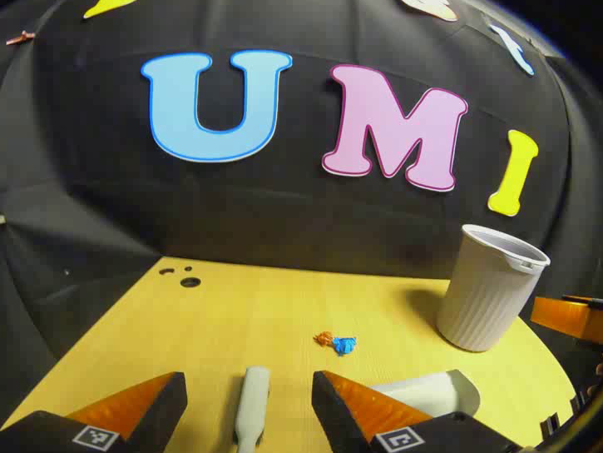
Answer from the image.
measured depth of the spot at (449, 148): 50 centimeters
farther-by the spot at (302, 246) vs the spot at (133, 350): 29 centimeters
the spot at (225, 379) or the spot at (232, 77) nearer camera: The spot at (225, 379)
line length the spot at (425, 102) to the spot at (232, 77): 38 centimeters
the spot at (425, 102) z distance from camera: 45 centimeters
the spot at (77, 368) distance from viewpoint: 24 centimeters
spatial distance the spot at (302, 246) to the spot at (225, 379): 38 centimeters
